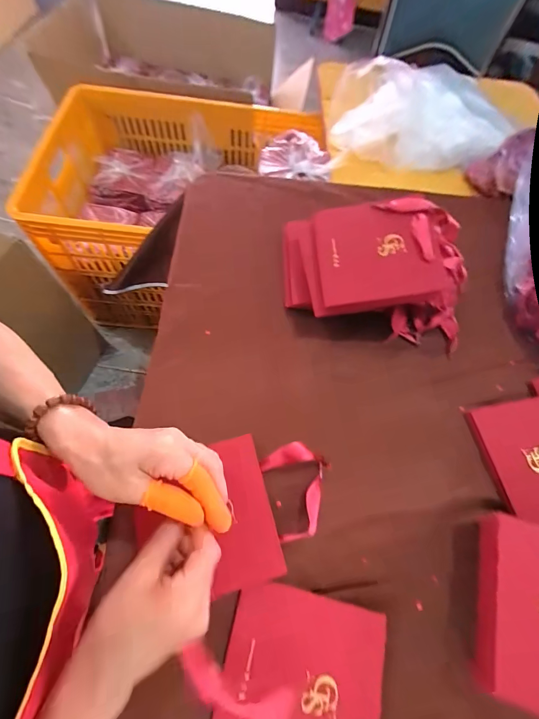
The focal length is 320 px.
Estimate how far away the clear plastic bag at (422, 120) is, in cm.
66.0
